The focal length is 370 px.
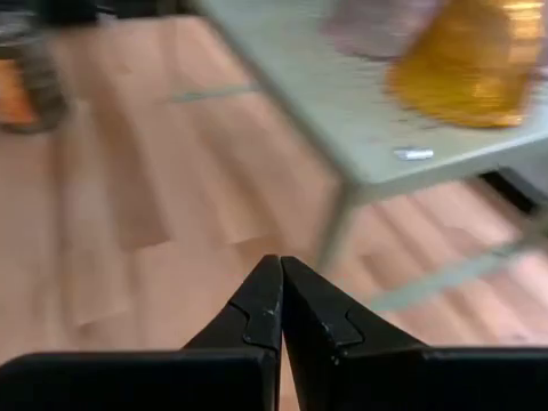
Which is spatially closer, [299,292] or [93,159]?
[299,292]

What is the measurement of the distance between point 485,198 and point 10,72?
0.467 metres

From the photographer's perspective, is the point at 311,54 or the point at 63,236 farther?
the point at 63,236

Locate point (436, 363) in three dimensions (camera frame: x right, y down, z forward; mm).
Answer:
(16, 15, 36)

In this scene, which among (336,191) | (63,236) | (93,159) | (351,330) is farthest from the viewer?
(93,159)

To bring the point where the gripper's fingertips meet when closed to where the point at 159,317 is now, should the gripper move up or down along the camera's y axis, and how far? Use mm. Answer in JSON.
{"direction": "down", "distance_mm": 59}

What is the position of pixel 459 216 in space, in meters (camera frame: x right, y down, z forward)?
(0.175, 0.010, 0.362)

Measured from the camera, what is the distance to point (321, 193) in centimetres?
35.9

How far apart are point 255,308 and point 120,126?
14.73 inches

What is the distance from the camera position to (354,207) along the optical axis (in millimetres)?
154

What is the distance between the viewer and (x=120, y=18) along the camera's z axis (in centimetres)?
57.5

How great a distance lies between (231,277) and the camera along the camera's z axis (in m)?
0.282

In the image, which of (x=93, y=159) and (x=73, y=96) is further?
(x=73, y=96)

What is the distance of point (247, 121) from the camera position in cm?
42.6

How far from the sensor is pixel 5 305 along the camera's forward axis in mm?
241

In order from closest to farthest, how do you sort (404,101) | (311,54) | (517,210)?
1. (404,101)
2. (311,54)
3. (517,210)

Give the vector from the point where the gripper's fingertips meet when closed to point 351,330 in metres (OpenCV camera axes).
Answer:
(0.009, 0.002, -0.045)

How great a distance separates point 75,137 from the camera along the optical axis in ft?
1.211

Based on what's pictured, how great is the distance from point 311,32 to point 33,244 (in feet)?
0.841

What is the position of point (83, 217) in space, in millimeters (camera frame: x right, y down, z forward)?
(-160, 10, 302)

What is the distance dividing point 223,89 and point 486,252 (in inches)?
13.41

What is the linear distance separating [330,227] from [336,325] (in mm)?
107

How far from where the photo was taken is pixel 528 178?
1.261 feet

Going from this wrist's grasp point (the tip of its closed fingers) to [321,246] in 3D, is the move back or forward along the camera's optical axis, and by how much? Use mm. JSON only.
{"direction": "forward", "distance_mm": 74}

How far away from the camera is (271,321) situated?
2.62 inches

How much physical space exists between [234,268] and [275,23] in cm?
17.6

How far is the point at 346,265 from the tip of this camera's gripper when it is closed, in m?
0.204
